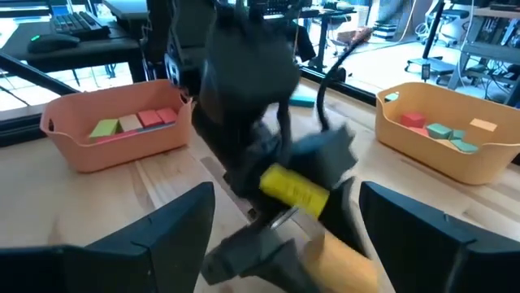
how far is the red block at (149, 117) in front of gripper along the direction its pointing
a: 364 millimeters b: 739 millimeters c: 518 millimeters
=> a
Left or right: which way must the jaws travel to line up with the red block at (149, 117)?
a: right b: left
=> b
